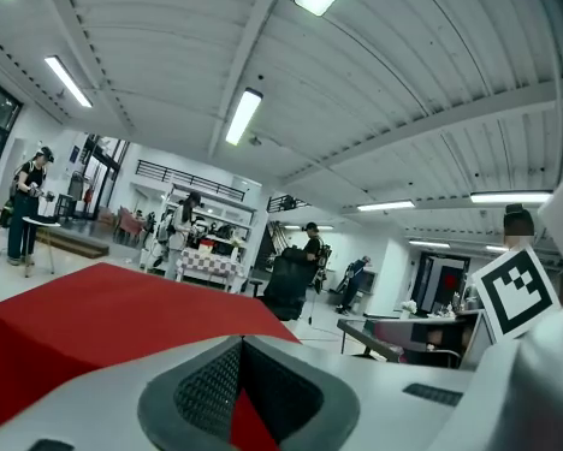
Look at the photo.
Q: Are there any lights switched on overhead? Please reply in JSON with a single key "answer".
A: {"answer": "yes"}
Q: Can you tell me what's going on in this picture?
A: A gripper's-eye view shows a bright, white-walled indoor space where several people stand around at tables, with a large red surface in the foreground.
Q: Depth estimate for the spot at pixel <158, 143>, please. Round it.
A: 3.2 metres
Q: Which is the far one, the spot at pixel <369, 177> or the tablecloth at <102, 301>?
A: the spot at pixel <369, 177>
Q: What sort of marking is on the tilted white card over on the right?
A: It has a blocky black-and-white square marker, like a fiducial tag.
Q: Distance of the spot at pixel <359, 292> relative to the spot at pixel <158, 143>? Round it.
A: 6.2 metres
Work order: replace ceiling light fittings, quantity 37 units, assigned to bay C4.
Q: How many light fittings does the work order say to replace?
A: The work order says to replace 37 units.
